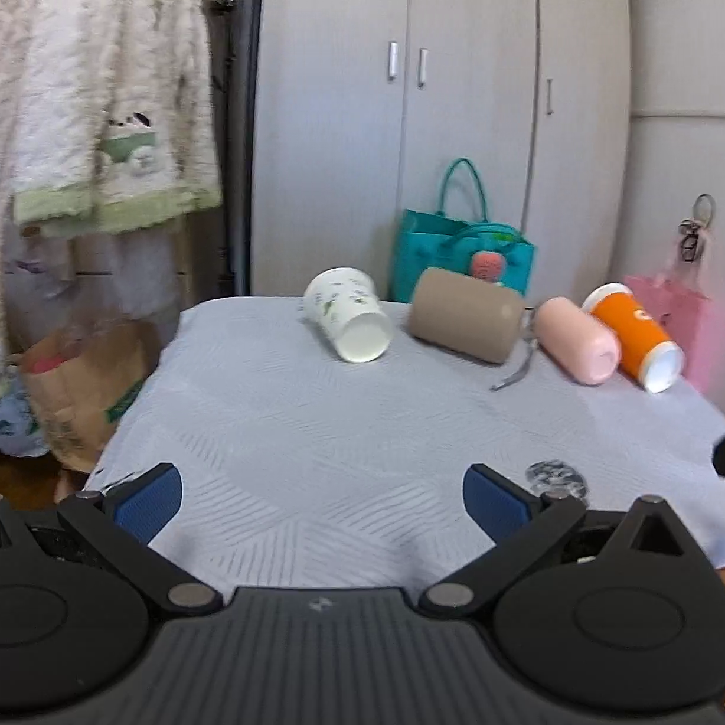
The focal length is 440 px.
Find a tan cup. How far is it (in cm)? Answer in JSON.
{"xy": [465, 322], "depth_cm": 39.9}
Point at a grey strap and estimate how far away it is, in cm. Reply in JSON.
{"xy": [520, 373], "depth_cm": 40.0}
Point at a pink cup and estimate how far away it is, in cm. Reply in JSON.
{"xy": [575, 346], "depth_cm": 38.1}
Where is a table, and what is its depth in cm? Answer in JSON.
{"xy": [312, 437], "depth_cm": 29.5}
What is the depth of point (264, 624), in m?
0.054
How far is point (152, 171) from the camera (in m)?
0.629
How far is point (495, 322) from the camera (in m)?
0.385
